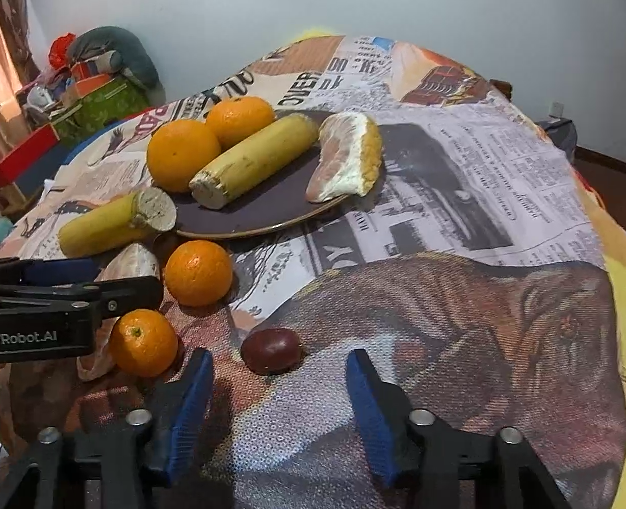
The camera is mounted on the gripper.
For the log: distance between the spot at (130, 368) and the date at (271, 349) (inches)?
2.7 inches

Check whether the distance from the camera to the date at (271, 349) is below 2 inches.
no

The spot at (402, 413) vs the spot at (253, 46): is the first one farther from the camera?
no

The spot at (44, 209) vs the spot at (374, 232): is the first one nearer the camera?
no

Between the spot at (28, 181) and the spot at (367, 162), which is further from where the shot was taken?
the spot at (28, 181)

Check whether the distance from the camera to the spot at (130, 368) is below 4 inches.
no

